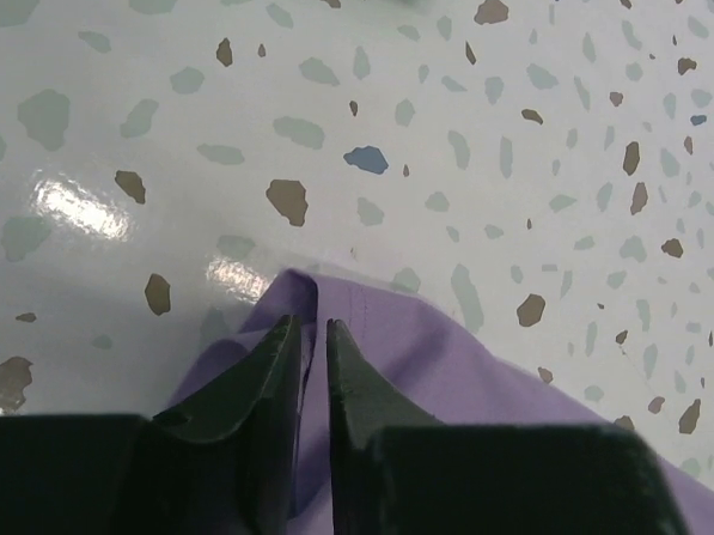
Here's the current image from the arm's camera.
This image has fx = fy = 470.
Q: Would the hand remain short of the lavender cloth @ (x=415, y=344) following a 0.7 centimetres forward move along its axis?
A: Yes.
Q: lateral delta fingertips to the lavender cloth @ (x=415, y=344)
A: Right: 4.0 centimetres.
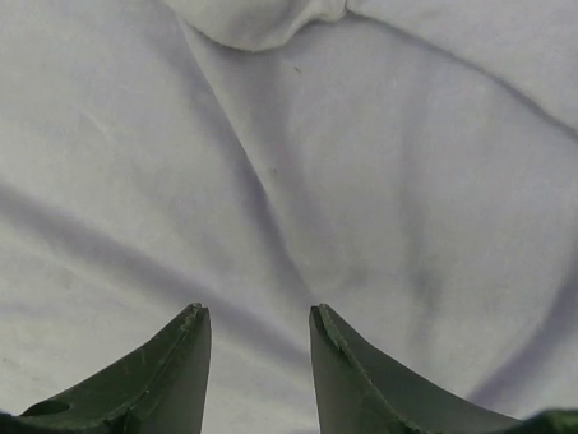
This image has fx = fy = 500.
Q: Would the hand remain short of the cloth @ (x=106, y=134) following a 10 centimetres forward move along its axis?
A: No.
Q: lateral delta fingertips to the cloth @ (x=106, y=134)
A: Left: 5.7 centimetres.
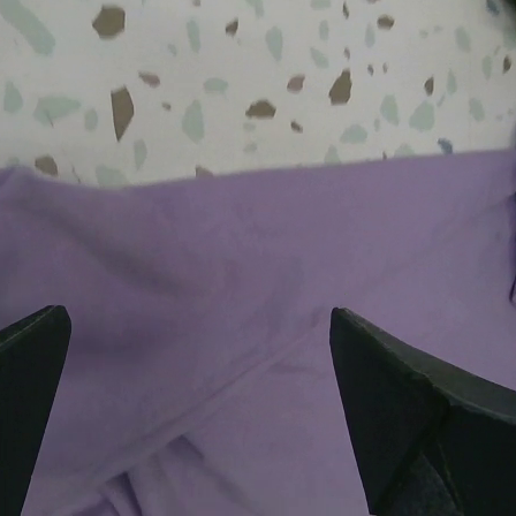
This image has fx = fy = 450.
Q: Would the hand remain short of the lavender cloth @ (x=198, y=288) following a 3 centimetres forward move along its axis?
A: Yes.
